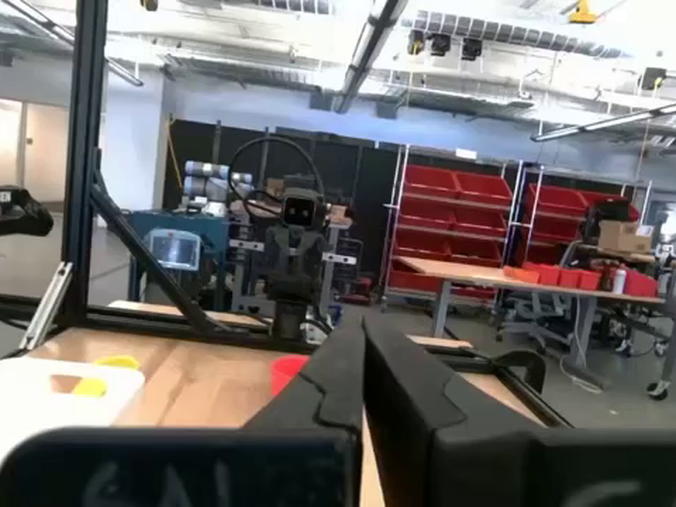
Query: Please report the distance between the lens and the surface at (52, 452). Answer in a sentence.
Result: The camera is 0.03 m from the surface at (52, 452).
Query: How far does the camera sit from the surface at (600, 99)? Answer in a sentence.
Result: The camera is 4.07 m from the surface at (600, 99).
Query: Find the distance between the surface at (486, 261) and the camera. Tell me briefly.
Result: Roughly 3.71 m from the viewpoint.
